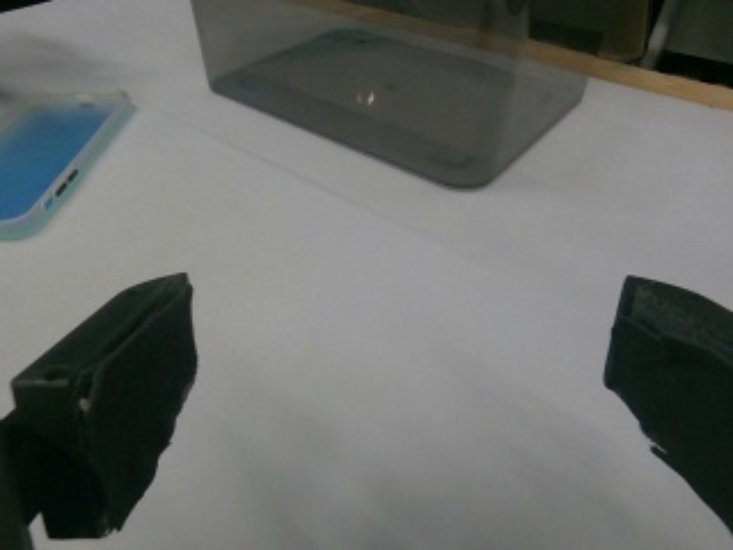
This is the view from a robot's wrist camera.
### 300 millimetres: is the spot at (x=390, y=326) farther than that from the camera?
no

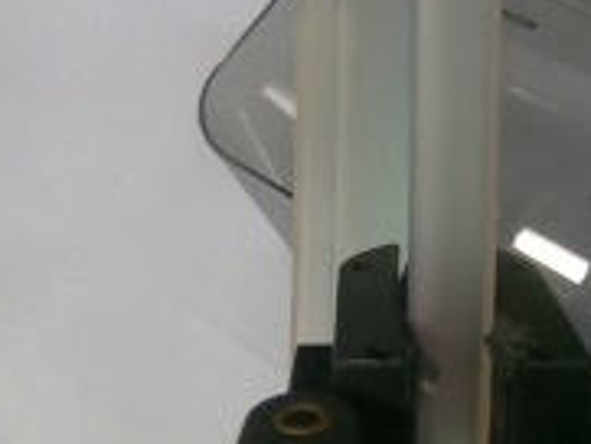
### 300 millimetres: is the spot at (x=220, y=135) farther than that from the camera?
no

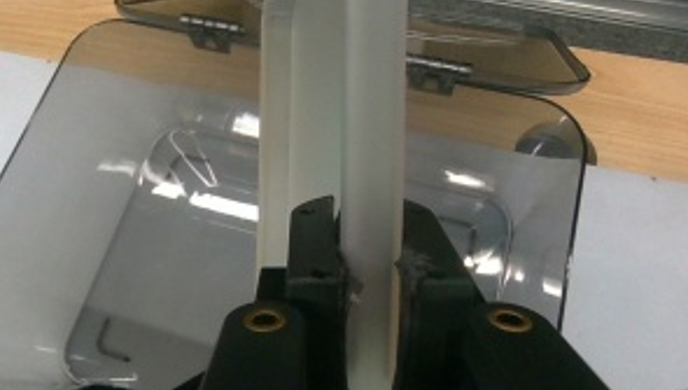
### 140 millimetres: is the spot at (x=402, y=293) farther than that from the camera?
no

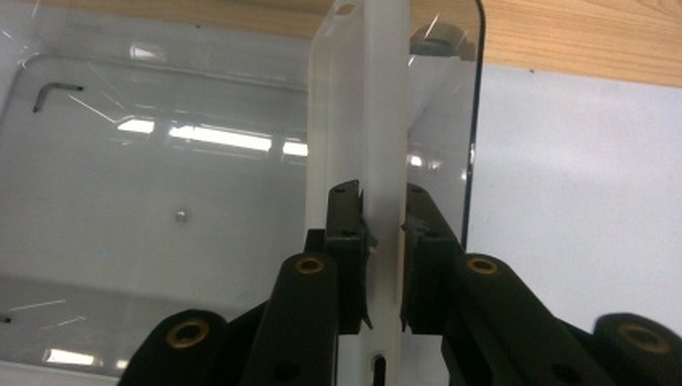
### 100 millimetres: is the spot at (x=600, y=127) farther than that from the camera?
yes

